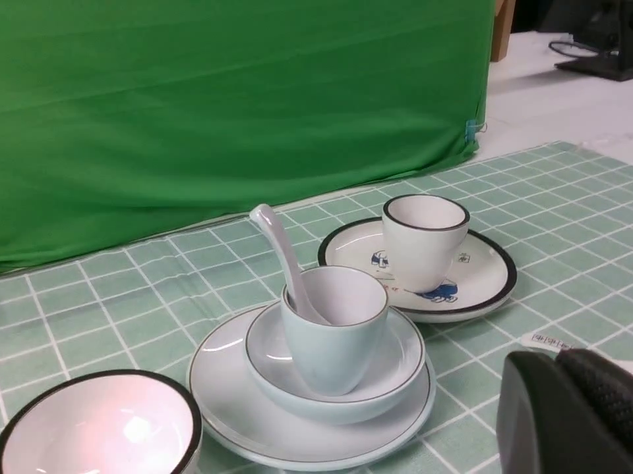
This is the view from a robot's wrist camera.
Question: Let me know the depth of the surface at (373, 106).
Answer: 77.6 centimetres.

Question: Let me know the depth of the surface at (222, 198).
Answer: 69.0 centimetres.

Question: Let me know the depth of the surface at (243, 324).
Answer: 48.7 centimetres.

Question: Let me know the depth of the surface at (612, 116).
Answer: 110.6 centimetres.

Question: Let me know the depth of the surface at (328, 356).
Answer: 39.1 centimetres.

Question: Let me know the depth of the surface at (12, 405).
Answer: 43.0 centimetres.

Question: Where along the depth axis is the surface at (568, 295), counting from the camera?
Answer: 57.2 centimetres.

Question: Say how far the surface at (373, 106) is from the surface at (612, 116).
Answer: 57.9 centimetres.

